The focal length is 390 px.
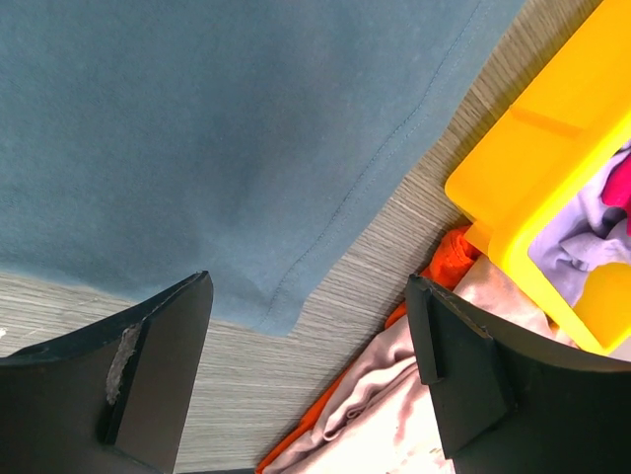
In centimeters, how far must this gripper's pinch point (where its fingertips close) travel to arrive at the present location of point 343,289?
7.7

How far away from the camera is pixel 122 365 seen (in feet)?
0.268

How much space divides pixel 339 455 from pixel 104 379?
0.229 meters

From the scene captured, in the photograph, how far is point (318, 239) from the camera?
0.188 metres

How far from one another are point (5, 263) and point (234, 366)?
0.122 m

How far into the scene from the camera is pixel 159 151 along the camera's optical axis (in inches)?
5.45

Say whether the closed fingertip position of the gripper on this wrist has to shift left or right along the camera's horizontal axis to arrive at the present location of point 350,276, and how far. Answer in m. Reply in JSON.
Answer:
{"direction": "right", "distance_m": 0.022}

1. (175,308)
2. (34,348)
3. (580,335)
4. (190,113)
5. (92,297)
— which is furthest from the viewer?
(580,335)

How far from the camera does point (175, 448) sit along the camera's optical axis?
11.4cm

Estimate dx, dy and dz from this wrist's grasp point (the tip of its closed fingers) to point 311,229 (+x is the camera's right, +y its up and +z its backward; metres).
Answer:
(0.000, 0.021, -0.036)

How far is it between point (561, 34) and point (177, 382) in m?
0.232

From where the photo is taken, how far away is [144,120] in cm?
13.1

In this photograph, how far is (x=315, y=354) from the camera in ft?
0.803

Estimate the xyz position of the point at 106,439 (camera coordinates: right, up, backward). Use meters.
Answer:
(-0.042, -0.041, -0.076)

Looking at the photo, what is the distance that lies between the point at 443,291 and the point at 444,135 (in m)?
0.103

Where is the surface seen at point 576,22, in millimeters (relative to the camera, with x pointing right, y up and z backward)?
(130, 108, -192)

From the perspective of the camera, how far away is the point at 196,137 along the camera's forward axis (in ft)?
0.464

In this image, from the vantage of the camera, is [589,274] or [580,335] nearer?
[580,335]

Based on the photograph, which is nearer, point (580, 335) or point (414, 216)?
point (414, 216)

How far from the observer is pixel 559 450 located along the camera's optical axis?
0.063 meters

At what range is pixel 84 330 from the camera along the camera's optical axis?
0.289 ft

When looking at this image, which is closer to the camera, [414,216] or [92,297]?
[92,297]

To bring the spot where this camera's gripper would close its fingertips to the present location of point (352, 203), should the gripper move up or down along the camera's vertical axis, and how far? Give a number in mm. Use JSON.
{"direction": "up", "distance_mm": 34}

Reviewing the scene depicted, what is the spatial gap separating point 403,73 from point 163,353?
0.462ft

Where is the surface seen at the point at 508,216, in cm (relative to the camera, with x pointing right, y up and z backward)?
(8.0, 0.8, -16.1)

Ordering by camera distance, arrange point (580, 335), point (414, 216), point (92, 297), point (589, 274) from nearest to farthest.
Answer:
point (92, 297) < point (414, 216) < point (580, 335) < point (589, 274)

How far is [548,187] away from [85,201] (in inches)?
6.95
